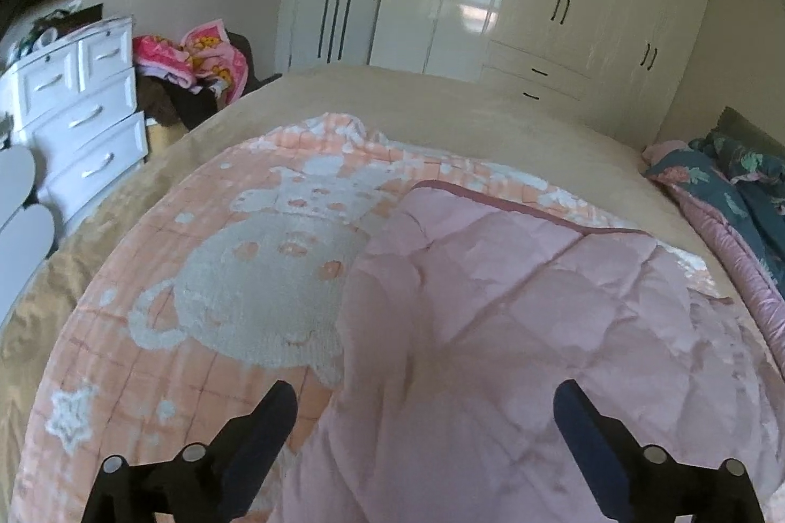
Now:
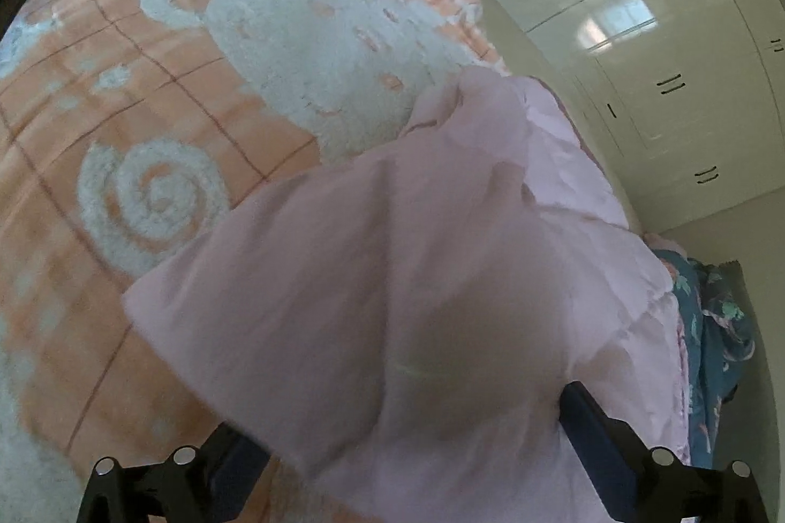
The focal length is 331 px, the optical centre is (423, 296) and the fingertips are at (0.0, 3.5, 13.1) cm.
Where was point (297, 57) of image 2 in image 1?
[257, 314]
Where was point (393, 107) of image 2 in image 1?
[343, 295]
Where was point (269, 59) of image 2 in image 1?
[243, 332]
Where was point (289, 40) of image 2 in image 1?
[244, 304]
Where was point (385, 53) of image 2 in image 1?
[314, 247]
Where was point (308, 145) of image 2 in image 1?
[307, 375]
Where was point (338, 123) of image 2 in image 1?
[315, 344]
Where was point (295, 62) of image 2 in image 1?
[259, 320]
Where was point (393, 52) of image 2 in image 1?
[318, 239]
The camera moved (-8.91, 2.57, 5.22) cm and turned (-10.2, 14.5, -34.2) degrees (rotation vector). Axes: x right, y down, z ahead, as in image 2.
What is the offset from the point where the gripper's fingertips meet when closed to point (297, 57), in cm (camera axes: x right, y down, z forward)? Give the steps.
In image 1: (257, 314)
Lens distortion: too large to triangulate
Depth ≈ 15.5 cm
Right of the camera ≈ -7.9 cm
Down from the camera ≈ -14.9 cm
From the fingertips = (right, down, depth) - fingertips = (-7.9, -14.9, 15.5) - (0.0, 3.5, 13.1) = (-7.9, -18.4, 2.4) cm
Between the fingers? no
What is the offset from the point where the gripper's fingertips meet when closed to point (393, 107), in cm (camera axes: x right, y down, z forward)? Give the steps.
In image 1: (343, 295)
Lens distortion: large, but it mostly cancels out here
Corrected for the turn = (343, 295) rotated by (10.2, -14.5, 34.2) degrees = (283, 158)
Shift in x = 283 - 393 = -110 px
Pixels from centre = 283 - 423 = -140 px
Depth = (focal length · move right - pixels from centre · move ahead) / shift = (331 · (-8.91) - (-140) · 5.22) / (-110) = (-2949.21 - (-730.8)) / (-110) = -2218.41 / (-110) = 20.2 cm
Right of the camera ≈ -2.1 cm
Down from the camera ≈ -13.1 cm
From the fingertips = (right, down, depth) - fingertips = (-2.1, -13.1, 20.2) - (0.0, 3.5, 13.1) = (-2.1, -16.6, 7.1) cm
Between the fingers? no
